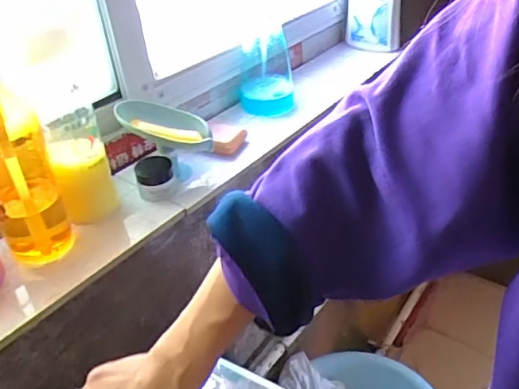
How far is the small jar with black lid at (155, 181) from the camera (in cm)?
57.9
